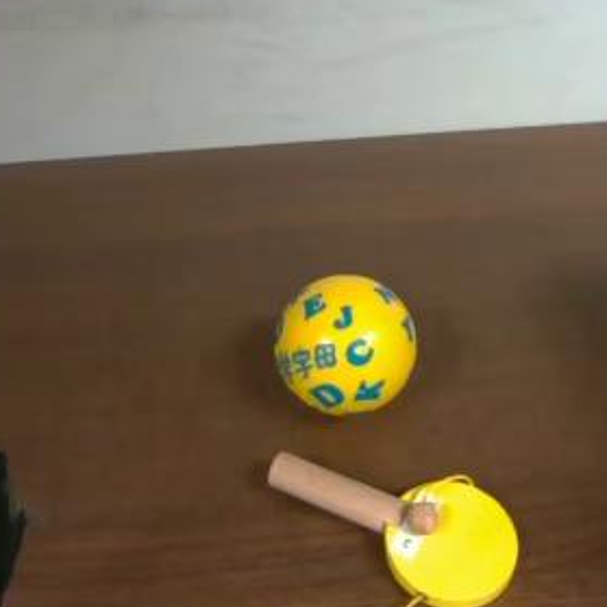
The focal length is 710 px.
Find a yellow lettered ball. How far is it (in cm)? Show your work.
Pixel: (344, 336)
Opposite edges: (277, 355), (415, 332)
Apparent span = √((415 - 277)² + (355 - 332)²) = 140 px
True span ≈ 6.2 cm
Distance = focal length × true span / apparent span = 710 × 6.2 / 140 = 31.4 cm
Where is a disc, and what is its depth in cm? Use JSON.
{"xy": [455, 564], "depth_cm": 25.6}
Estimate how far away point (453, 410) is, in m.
0.336
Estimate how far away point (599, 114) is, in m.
0.633
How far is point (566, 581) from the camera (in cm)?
25.8
